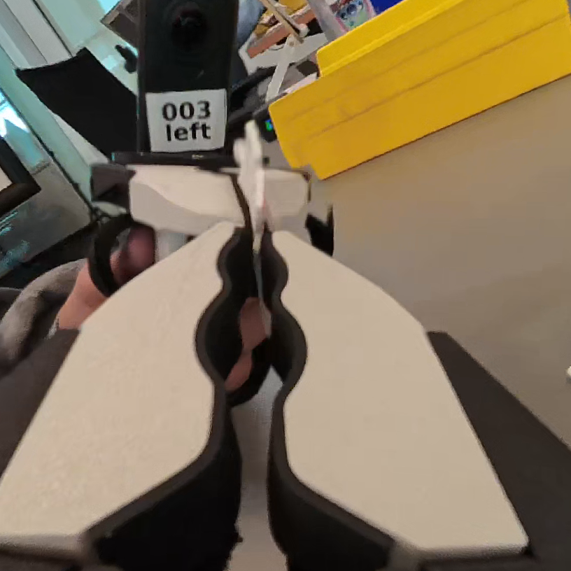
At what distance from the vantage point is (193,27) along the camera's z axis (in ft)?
0.824

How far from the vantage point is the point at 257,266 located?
0.419ft

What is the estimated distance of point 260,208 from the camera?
147mm

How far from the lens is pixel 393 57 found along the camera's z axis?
52.8cm

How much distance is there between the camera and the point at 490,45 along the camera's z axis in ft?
1.653

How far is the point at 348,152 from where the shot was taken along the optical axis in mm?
602
